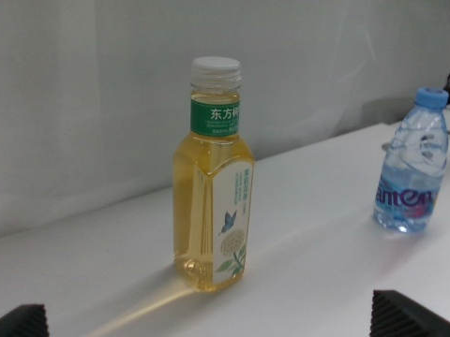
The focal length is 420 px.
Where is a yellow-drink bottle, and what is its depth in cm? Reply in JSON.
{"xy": [213, 178], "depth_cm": 31.1}
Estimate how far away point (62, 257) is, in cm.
41.8
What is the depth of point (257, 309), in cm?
35.8
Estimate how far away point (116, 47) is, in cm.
42.1
